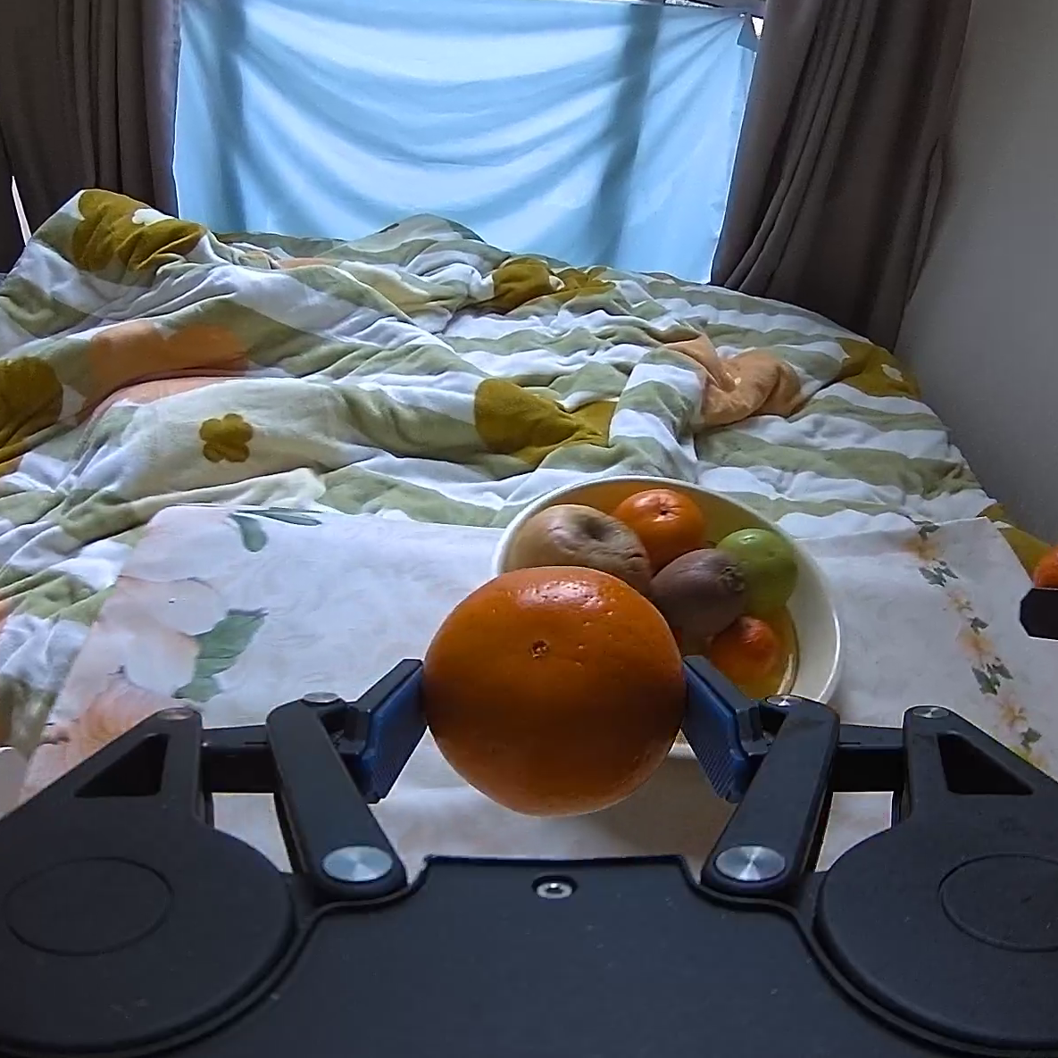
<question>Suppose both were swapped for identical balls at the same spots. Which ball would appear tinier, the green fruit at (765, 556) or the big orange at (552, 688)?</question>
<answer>the green fruit</answer>
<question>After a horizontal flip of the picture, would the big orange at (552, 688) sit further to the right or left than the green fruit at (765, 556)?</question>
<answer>right</answer>
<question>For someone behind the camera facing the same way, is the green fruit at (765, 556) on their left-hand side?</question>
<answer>no</answer>
